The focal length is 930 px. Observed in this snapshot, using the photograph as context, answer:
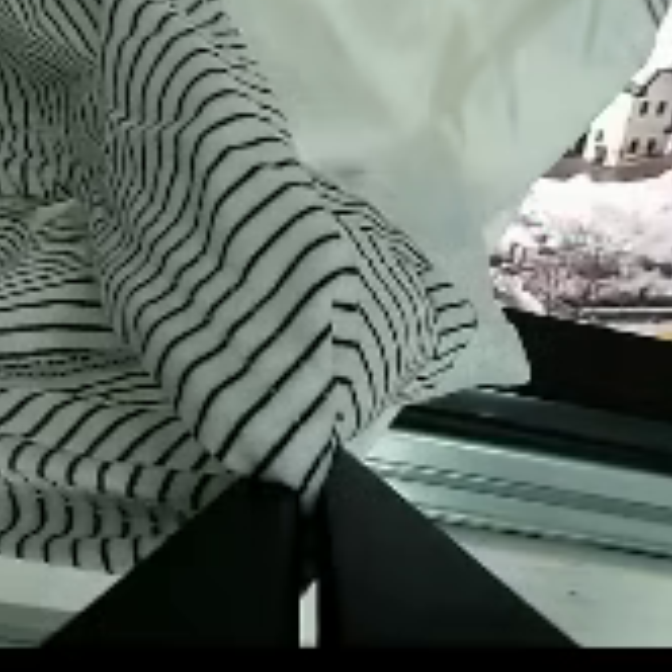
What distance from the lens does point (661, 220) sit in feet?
1.157

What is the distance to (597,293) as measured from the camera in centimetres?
35.8

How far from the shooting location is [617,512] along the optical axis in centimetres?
39.0

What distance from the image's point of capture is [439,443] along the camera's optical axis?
37.7 cm

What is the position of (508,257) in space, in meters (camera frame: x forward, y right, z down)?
(0.352, 0.065, -0.030)

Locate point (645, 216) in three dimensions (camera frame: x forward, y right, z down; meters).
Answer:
(0.351, 0.115, -0.044)

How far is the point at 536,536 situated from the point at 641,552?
0.150 ft

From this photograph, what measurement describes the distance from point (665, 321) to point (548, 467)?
7.5 cm

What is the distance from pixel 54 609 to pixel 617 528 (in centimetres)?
23.8

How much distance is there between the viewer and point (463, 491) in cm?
38.2

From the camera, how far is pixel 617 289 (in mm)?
358

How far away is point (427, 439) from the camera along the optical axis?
0.376 meters

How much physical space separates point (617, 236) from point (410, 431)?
0.358ft

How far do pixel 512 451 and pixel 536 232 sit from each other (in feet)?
0.302

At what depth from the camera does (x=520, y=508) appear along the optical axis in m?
0.387

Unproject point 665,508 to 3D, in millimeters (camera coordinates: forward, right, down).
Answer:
(392, 138, 72)

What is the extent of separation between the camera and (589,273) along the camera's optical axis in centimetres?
35.6
